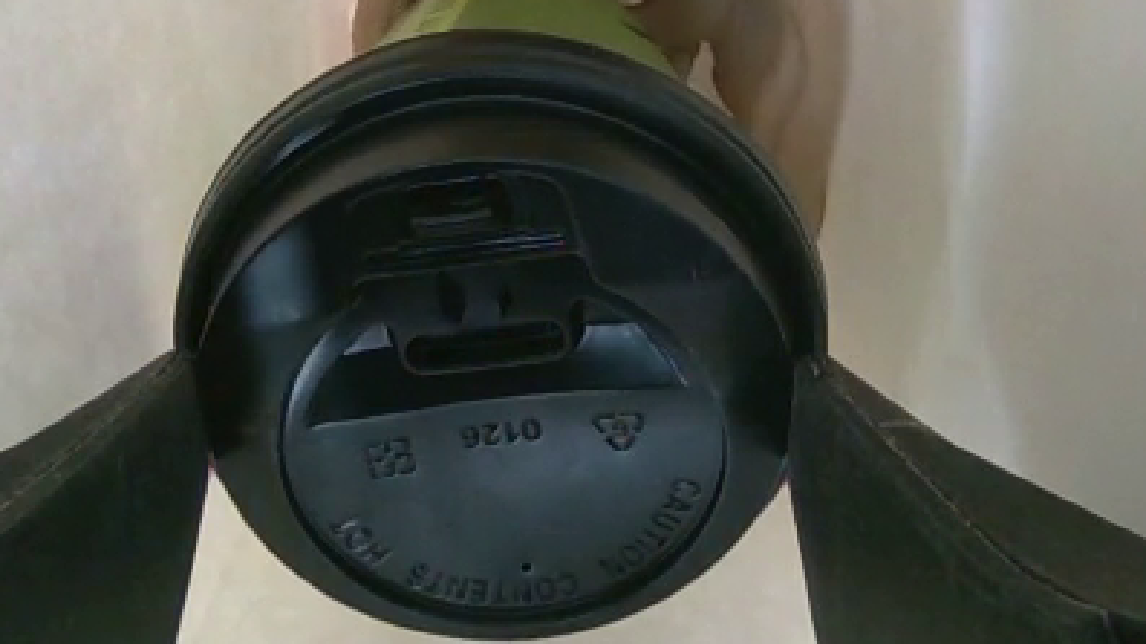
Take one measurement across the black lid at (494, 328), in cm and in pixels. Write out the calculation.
Actual size ≈ 8.0 cm
Opposite edges: (399, 623), (587, 46)
Apparent size = √((587 − 399)² + (623 − 46)²) = 607 px
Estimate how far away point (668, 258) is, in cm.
13.0
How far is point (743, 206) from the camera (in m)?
0.14
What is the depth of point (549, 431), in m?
0.14
